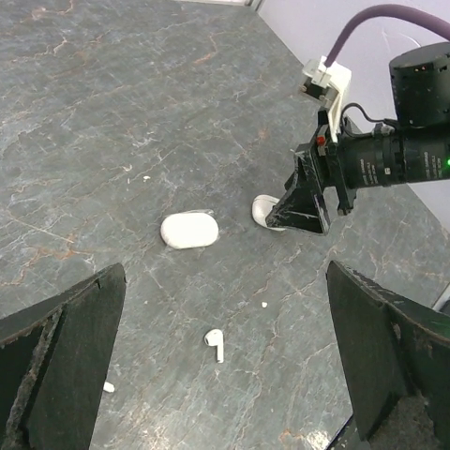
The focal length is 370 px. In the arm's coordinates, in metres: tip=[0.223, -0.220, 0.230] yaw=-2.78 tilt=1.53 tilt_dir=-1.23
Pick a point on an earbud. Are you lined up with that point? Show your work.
Earbud: at (217, 346)
Spot straight below the gripper: (120, 390)
Offset right in the picture ~ 0.087 m
Offset up in the picture ~ 0.049 m
Picture right, in the arm's axes = (cos(yaw), sin(yaw)) = (cos(-2.78), sin(-2.78)) = (-0.935, -0.354)
Picture up, in the arm's axes = (-sin(yaw), cos(yaw)) = (0.354, -0.935)
Move = offset right * picture right + offset up * picture up = 0.087 * (-0.935, -0.354) + 0.049 * (0.354, -0.935) = (-0.064, -0.077) m
New position = tip + move = (0.223, -0.220) + (-0.064, -0.077) = (0.159, -0.297) m
Distance to move = sqrt((-0.064)**2 + (-0.077)**2) = 0.100 m
Lined up (within 0.02 m)? 0.100 >= 0.02, so no
